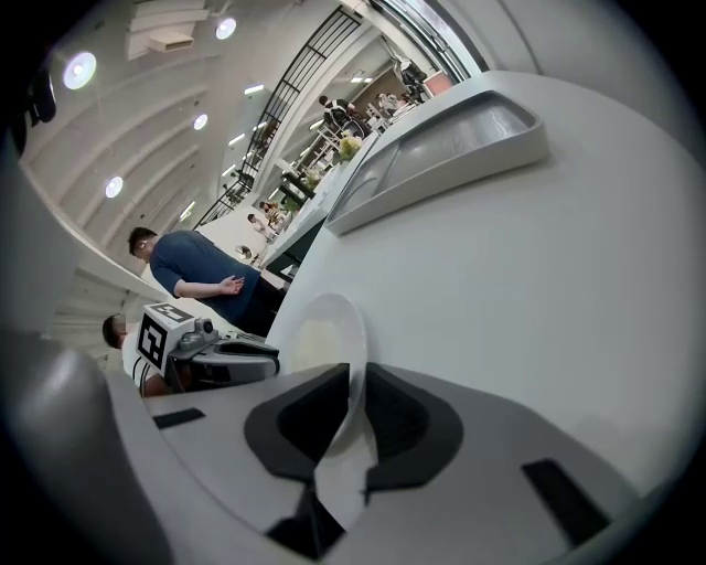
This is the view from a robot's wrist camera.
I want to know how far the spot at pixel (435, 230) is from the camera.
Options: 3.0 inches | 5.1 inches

5.1 inches

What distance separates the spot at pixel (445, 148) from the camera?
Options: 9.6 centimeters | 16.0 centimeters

16.0 centimeters

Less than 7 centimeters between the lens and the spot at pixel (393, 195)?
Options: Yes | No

No

